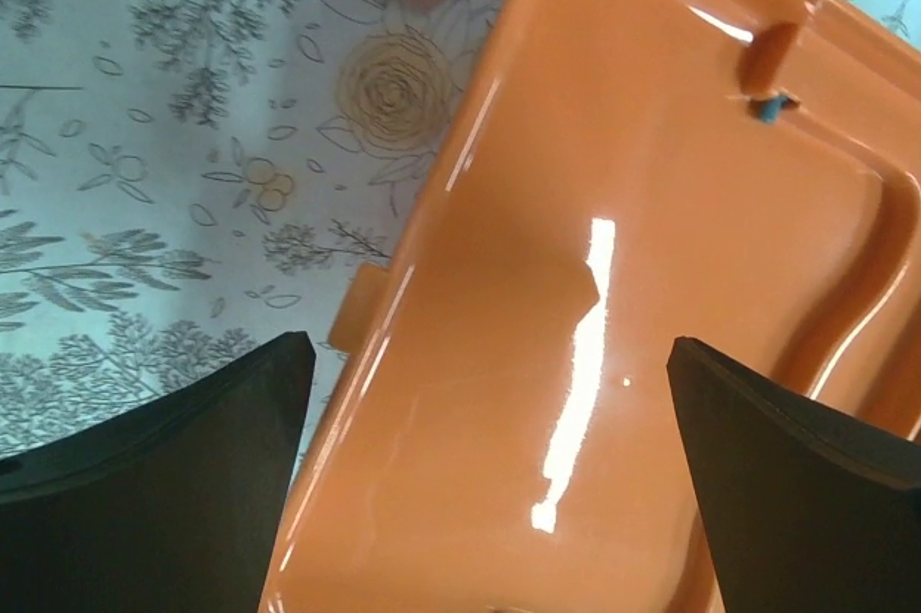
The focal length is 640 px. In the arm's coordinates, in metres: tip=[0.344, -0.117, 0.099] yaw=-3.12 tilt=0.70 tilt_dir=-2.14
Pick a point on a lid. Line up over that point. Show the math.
Lid: pixel (639, 217)
Going straight down, the gripper lands at: (471, 325)
Error right in the image ~ 0.046 m
Error up in the image ~ 0.025 m
Image right, in the arm's axes = (cos(yaw), sin(yaw)) = (cos(-3.12), sin(-3.12)) = (-1.000, -0.022)
Image up, in the arm's axes = (-sin(yaw), cos(yaw)) = (0.022, -1.000)
Move = error right * image right + error up * image up = 0.046 * (-1.000, -0.022) + 0.025 * (0.022, -1.000) = (-0.045, -0.026) m
Target = tip + move = (0.344, -0.117) + (-0.045, -0.026) = (0.299, -0.143) m
Length of the move = sqrt((-0.045)**2 + (-0.026)**2) = 0.052 m
Lined up before the move (within 0.02 m)? 0.052 >= 0.02, so no
